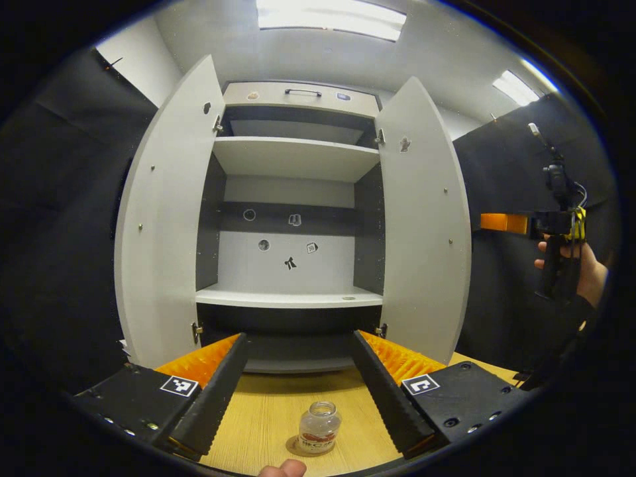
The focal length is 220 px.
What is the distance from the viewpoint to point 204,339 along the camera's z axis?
42.3 cm

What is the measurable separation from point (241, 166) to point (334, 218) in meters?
0.374

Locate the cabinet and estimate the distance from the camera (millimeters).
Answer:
(294,199), 722 millimeters

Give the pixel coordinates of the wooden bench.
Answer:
(267,411)

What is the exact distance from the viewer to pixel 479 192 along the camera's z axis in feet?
2.485

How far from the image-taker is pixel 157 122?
0.179 m

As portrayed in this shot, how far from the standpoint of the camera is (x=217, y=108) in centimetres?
41.0

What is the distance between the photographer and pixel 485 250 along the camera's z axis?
2.376 ft

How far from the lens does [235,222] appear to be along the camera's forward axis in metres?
0.675

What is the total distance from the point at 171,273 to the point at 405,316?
0.446 m

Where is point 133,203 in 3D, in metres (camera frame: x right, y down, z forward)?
(-0.207, -0.047, 0.172)

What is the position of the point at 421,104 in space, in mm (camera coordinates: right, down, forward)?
(225, -322, 326)

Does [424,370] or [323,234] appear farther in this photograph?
[323,234]

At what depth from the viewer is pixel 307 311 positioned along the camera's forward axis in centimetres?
69.8

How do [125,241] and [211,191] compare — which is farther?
[211,191]

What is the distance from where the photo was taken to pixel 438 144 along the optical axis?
31.0cm

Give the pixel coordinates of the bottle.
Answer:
[319, 427]

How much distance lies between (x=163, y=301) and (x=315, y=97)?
709 millimetres

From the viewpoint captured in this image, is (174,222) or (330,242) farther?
(330,242)

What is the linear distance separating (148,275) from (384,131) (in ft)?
2.093

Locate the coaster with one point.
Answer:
(301, 447)
